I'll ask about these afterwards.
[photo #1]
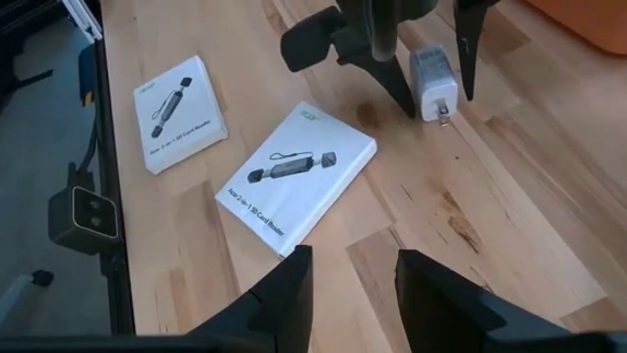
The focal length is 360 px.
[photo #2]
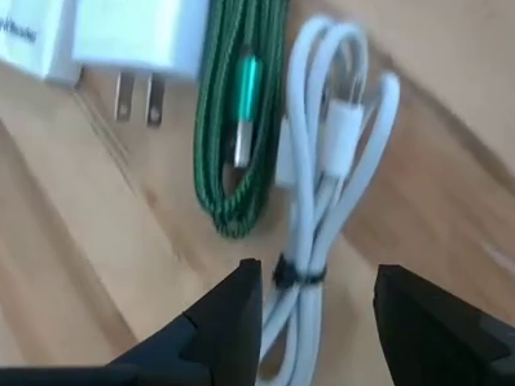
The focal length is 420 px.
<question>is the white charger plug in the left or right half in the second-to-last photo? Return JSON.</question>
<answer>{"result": "right"}</answer>
